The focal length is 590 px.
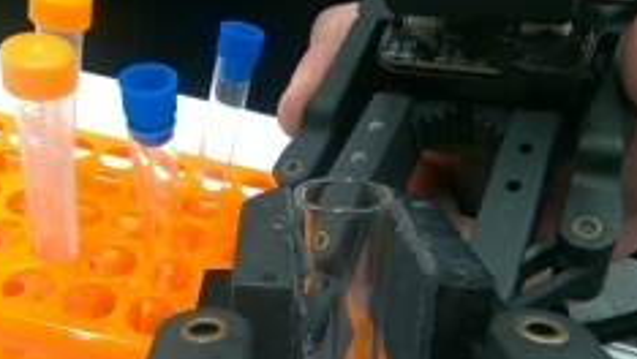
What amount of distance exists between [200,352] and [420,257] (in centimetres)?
3.4

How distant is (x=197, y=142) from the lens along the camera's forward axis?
1.248 ft

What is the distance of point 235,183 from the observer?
0.28 m

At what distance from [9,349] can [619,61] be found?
0.21 meters

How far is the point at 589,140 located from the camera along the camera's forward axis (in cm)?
12.2

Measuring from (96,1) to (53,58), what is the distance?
1.00 metres

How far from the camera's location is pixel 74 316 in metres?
0.19

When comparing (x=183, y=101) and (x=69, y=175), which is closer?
(x=69, y=175)

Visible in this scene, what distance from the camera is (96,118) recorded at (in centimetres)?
38.8

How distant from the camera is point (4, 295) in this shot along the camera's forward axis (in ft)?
0.64

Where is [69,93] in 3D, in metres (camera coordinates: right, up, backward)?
(-0.073, 0.025, -0.171)

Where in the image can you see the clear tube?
[338,273]

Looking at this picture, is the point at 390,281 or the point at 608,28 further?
the point at 608,28

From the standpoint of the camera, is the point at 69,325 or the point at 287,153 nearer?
the point at 287,153

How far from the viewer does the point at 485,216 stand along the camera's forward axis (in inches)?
4.77

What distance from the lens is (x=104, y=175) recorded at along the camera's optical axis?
0.26 m

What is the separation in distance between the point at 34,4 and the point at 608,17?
17.6 cm

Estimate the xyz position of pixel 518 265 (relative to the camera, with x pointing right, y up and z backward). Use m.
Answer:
(0.038, -0.017, -0.115)
